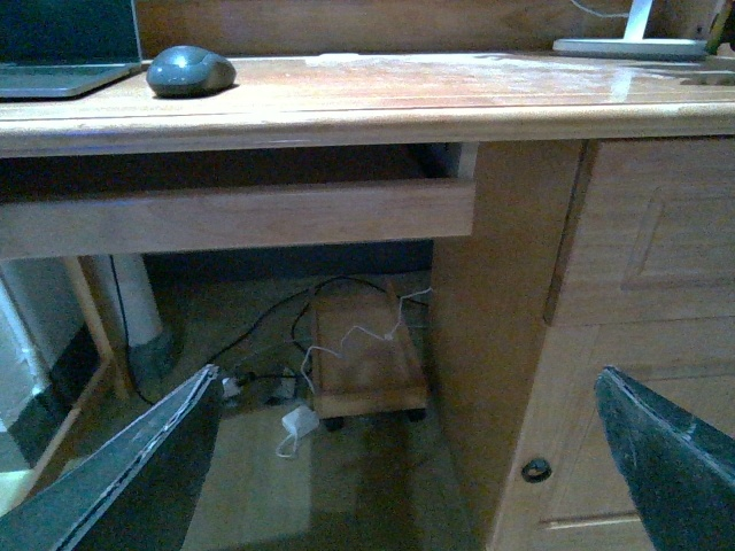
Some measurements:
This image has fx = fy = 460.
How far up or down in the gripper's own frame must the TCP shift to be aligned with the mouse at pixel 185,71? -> up: 31 mm
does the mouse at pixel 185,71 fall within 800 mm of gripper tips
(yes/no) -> yes
